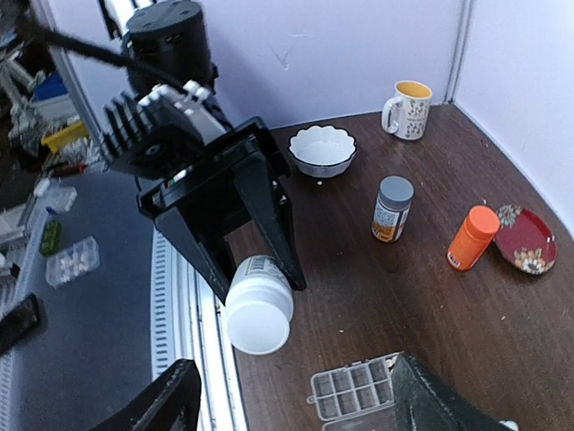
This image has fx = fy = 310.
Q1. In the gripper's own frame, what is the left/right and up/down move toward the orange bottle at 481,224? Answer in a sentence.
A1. Go 26.8 centimetres to the right and 7.9 centimetres down.

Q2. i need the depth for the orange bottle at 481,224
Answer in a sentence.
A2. Its depth is about 37.6 centimetres.

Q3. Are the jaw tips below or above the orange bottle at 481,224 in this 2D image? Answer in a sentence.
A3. In the 2D image, the jaw tips are below the orange bottle at 481,224.

